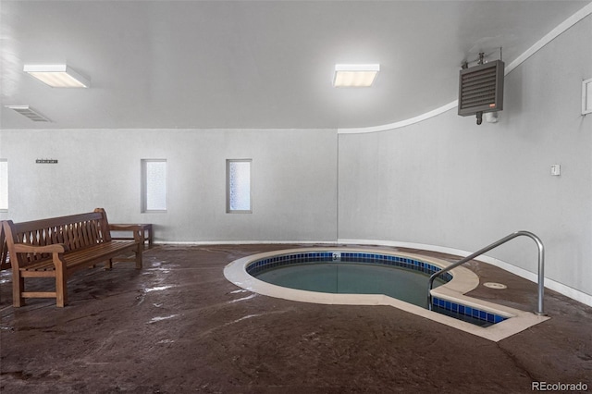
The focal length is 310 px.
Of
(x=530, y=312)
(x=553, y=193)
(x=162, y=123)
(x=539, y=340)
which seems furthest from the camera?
(x=162, y=123)

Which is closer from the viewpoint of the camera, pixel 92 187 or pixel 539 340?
pixel 539 340

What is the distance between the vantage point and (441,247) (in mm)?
5508

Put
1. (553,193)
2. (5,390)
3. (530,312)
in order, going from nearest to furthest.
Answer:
1. (5,390)
2. (530,312)
3. (553,193)

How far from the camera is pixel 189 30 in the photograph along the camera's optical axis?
3553 millimetres

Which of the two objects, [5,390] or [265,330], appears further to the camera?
[265,330]

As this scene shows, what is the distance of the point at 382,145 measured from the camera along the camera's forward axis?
6465 mm

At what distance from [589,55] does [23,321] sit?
548cm

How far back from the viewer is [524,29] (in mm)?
3230

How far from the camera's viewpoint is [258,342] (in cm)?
219

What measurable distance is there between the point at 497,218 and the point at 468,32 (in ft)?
8.05

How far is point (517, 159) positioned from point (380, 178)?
286 centimetres

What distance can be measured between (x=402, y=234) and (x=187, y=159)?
15.8 ft

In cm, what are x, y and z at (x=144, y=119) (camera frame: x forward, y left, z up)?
(618, 306, 156)

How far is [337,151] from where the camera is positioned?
6586mm

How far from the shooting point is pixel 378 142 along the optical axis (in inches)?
256

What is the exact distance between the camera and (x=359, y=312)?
2.75 meters

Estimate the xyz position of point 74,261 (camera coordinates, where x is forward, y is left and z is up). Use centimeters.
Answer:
(312, 226, -66)

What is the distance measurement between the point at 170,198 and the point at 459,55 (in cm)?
581

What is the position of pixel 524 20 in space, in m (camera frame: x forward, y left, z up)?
(3.10, -2.32, 1.79)

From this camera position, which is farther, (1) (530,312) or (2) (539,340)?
(1) (530,312)

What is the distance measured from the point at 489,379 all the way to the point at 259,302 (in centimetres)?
191

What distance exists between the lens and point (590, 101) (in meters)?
2.74
